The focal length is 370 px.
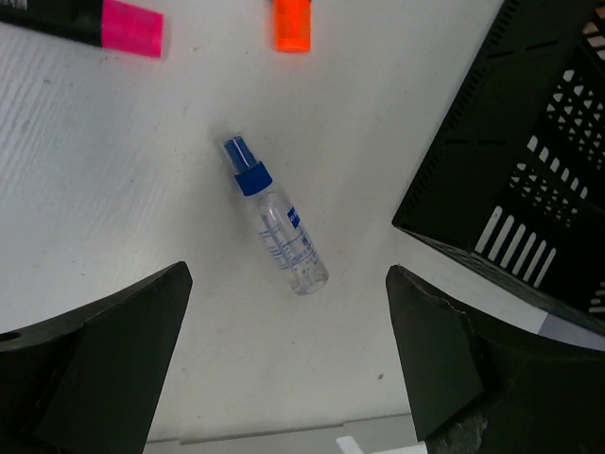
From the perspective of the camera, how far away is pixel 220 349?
0.978 ft

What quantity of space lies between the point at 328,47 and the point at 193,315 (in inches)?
8.94

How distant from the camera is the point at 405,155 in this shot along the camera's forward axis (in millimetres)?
327

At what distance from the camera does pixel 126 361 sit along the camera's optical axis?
0.325 feet

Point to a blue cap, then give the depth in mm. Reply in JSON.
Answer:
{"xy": [253, 179], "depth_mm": 252}

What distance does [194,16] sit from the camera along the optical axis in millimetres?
237

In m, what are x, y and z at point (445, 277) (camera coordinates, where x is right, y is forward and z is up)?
(0.148, 0.383, -0.047)

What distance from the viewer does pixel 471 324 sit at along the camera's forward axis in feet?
0.28

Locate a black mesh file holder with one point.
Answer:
[530,160]

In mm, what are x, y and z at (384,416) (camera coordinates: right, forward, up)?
(87, 392, -196)

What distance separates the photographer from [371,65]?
0.29m

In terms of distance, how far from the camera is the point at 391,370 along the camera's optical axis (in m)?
0.38

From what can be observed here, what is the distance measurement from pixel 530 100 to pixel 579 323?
279mm

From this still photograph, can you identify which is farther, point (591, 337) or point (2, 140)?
point (591, 337)

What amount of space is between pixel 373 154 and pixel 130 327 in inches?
10.05

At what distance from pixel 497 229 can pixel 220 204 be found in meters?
0.29

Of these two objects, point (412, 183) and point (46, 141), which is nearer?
point (46, 141)

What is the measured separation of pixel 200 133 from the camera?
10.04 inches

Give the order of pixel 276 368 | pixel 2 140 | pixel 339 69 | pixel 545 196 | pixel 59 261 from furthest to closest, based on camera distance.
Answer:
1. pixel 545 196
2. pixel 276 368
3. pixel 339 69
4. pixel 59 261
5. pixel 2 140
